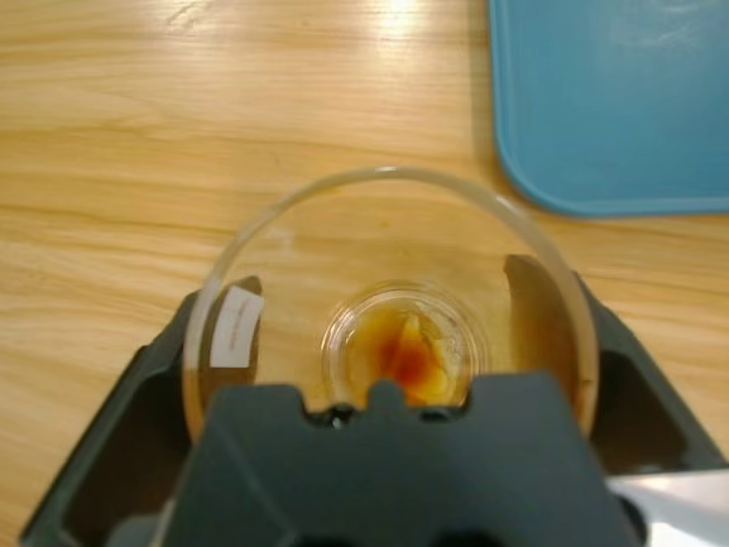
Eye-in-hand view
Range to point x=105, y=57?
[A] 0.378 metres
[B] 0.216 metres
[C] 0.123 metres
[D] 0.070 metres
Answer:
B
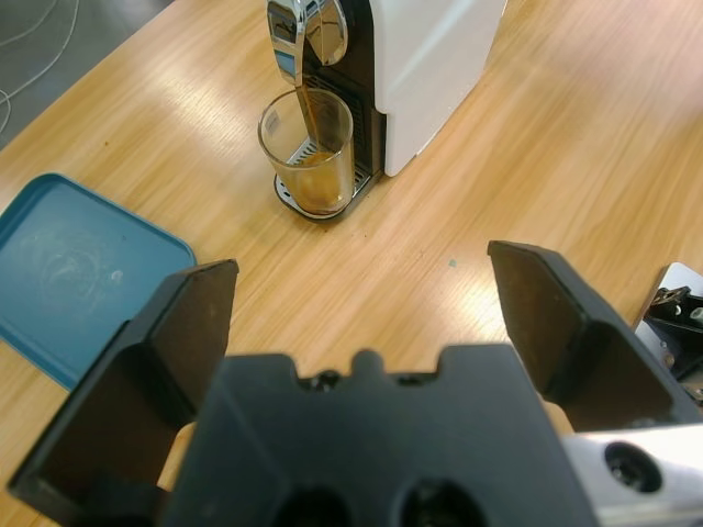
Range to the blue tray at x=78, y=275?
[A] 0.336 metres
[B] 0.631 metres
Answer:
A
